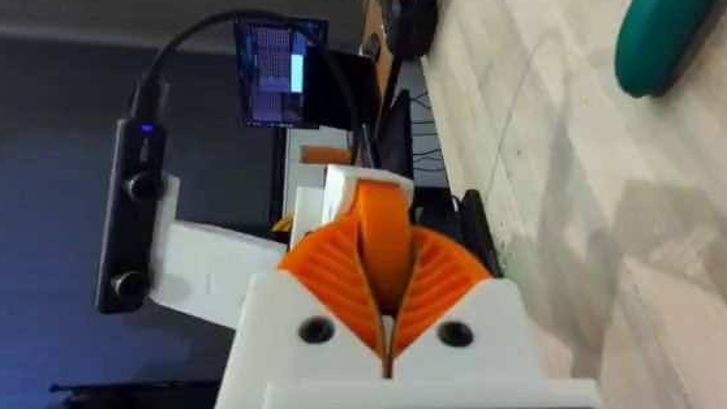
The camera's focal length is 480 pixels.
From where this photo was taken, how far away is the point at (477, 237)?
46.7 cm
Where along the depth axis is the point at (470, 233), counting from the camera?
48.2 cm
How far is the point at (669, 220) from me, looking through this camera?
24.4 cm
